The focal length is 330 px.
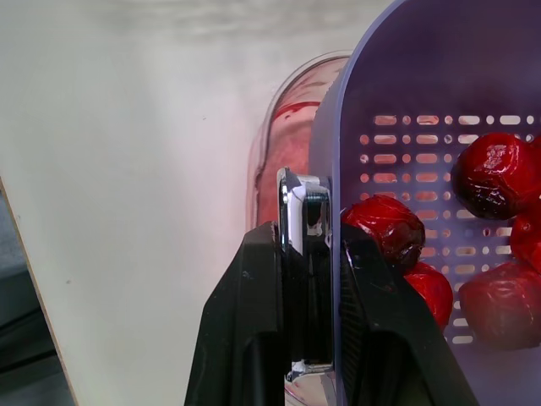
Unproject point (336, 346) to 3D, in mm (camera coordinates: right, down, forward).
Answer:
(14, 30, 70)

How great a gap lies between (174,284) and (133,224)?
0.042 metres

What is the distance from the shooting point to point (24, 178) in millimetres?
178

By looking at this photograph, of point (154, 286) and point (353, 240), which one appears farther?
point (154, 286)

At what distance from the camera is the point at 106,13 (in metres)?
0.182

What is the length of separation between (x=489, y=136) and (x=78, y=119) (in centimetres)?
20.0

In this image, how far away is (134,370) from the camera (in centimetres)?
19.1

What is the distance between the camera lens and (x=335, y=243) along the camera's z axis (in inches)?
2.83

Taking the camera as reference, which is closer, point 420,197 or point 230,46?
point 420,197

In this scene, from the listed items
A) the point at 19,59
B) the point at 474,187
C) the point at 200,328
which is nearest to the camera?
the point at 200,328

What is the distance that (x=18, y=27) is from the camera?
17.5cm

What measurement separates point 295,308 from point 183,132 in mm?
147

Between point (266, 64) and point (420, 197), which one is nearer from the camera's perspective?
point (420, 197)

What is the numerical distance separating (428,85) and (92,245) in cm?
18.4

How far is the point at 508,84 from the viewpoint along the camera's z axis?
13.0 cm

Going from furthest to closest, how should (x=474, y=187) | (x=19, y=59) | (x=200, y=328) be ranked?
(x=19, y=59) → (x=474, y=187) → (x=200, y=328)

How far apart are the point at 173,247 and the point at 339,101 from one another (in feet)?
0.488

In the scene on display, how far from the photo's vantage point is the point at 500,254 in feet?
0.475

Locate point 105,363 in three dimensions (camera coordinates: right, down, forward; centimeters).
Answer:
(-9.5, 9.0, 18.9)

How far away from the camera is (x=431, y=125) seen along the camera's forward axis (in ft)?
0.454

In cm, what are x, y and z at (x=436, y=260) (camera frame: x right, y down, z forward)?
(7.1, 2.4, 14.3)

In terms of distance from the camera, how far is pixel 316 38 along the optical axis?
20.3 cm

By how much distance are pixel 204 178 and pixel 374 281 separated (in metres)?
0.147
